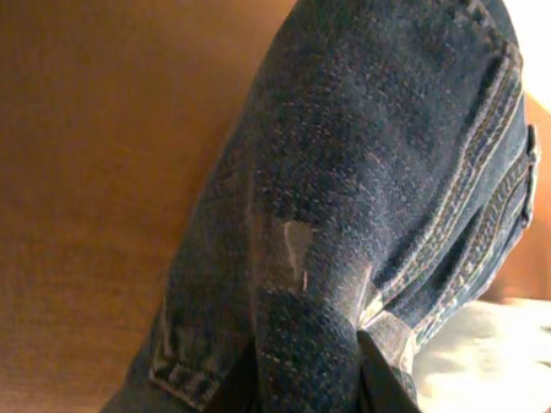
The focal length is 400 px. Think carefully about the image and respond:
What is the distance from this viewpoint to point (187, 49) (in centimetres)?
23.7

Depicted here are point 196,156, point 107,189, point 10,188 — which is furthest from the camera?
point 196,156

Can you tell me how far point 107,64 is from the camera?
217mm

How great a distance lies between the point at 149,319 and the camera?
0.778 ft

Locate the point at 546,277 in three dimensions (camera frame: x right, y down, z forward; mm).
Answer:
(352, 93, 481)

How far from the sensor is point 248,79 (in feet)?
0.84

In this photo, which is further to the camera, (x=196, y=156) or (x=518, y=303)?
(x=518, y=303)

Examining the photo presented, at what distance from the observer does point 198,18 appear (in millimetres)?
239

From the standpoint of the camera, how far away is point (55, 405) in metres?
0.22

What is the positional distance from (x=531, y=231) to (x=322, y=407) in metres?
0.49

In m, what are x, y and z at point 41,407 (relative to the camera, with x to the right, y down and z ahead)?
(-0.120, 0.104, 0.214)

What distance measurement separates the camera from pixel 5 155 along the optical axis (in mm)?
199

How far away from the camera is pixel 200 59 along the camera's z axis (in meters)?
0.24

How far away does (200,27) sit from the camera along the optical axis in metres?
0.24

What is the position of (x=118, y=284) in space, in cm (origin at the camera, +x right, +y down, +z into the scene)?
(-8.6, 4.3, 22.8)

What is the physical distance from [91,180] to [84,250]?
37mm

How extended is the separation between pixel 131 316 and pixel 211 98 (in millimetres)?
135

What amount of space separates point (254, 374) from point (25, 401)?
196 millimetres

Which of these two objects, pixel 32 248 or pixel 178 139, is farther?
pixel 178 139

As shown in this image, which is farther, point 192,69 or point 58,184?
point 192,69

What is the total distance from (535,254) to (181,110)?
17.79 inches

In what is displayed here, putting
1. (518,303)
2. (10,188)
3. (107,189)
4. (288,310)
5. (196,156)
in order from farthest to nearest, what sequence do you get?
(518,303)
(196,156)
(107,189)
(10,188)
(288,310)

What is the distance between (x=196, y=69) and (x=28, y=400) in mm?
197
